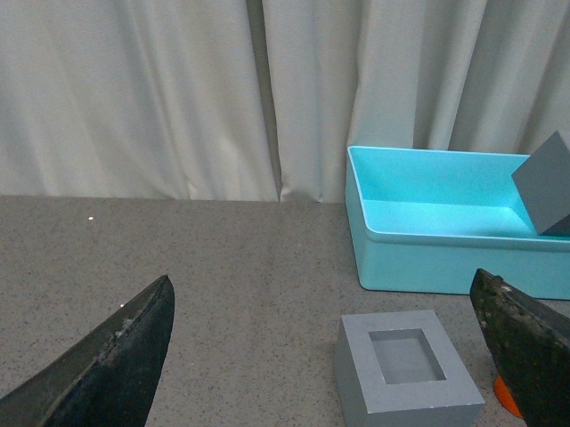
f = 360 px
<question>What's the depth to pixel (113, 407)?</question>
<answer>7.0 cm from the camera.</answer>
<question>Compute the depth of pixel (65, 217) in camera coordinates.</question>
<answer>58.7 cm from the camera.</answer>
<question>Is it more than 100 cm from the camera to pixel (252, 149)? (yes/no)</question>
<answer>no</answer>
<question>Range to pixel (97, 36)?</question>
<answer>Estimated at 48.7 cm.</answer>
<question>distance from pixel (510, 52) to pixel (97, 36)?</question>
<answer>It comes to 59.3 cm.</answer>
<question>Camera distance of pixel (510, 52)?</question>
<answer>Roughly 51.8 cm.</answer>
